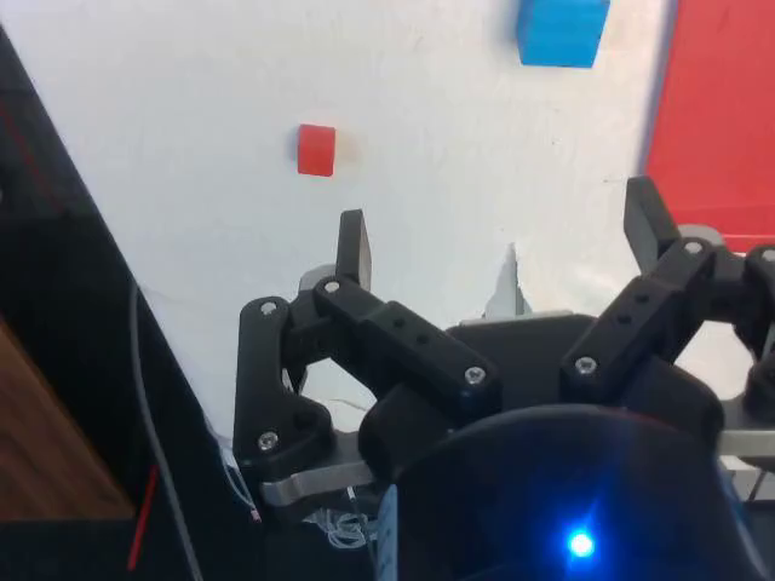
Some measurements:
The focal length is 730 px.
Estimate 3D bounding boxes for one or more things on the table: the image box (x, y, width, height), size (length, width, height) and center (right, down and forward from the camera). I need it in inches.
small red cube: [298, 125, 37, 52], [1.2, 1.1, 1.2], [-2.3, -4.6, 23.9] in

